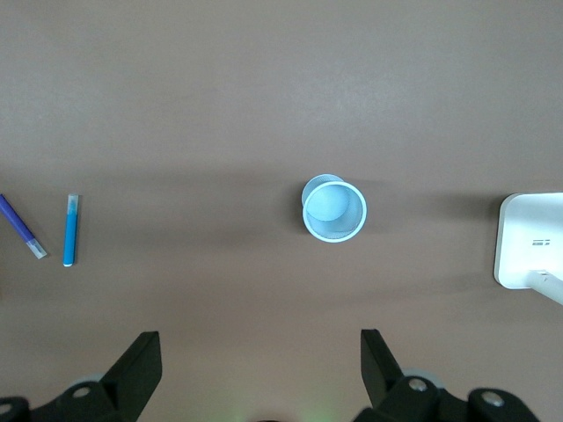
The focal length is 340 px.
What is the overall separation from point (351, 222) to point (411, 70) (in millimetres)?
256

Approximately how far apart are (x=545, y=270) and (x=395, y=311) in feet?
0.868

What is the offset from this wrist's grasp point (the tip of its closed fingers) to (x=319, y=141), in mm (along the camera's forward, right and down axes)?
(392, 70, -176)

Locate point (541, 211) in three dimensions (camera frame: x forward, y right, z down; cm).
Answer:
(56.1, 42.9, -0.2)

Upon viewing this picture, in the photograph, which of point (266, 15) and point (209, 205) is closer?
point (266, 15)

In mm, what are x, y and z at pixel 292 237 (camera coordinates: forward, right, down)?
(595, 15, 44)

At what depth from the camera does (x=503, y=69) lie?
0.525 meters

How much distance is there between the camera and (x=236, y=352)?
25.58 inches

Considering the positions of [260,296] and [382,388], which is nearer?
[382,388]

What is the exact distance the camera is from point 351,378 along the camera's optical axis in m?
0.659

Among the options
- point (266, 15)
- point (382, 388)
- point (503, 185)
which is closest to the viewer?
point (382, 388)

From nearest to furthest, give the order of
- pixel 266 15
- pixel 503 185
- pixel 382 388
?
pixel 382 388 → pixel 266 15 → pixel 503 185

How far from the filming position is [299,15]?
512mm

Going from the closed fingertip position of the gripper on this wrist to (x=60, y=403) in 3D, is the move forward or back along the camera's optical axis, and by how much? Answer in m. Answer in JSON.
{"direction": "back", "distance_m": 0.065}

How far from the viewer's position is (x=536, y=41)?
1.690ft

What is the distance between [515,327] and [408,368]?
21.2cm

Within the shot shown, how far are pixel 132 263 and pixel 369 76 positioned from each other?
1.685ft

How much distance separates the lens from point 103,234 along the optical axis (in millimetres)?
599

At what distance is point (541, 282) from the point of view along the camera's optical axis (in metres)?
0.556

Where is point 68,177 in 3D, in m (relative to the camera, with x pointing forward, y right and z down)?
(0.576, -0.367, -0.060)

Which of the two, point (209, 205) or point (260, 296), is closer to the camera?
point (209, 205)

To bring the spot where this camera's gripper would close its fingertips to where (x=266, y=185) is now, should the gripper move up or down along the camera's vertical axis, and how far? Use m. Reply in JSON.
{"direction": "up", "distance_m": 0.106}

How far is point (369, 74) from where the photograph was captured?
0.530 meters

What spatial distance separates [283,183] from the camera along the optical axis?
0.573 metres

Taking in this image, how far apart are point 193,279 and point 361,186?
13.35 inches

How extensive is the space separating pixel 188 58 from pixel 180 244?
309mm

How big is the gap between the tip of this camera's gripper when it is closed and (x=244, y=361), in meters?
0.545
